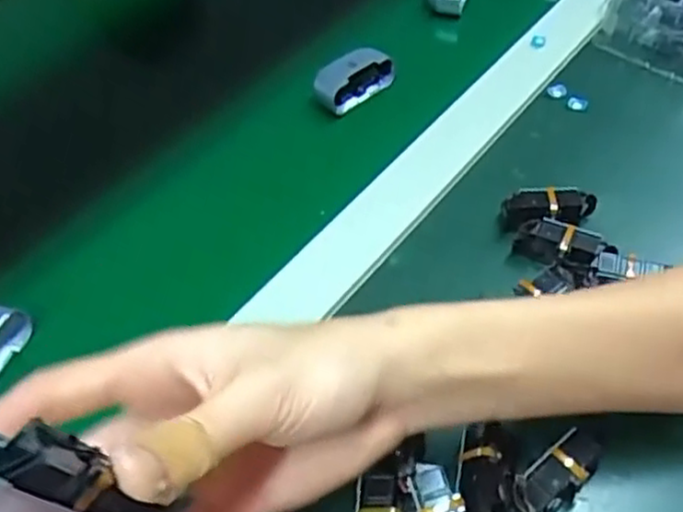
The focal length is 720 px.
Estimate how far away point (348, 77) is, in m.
0.490
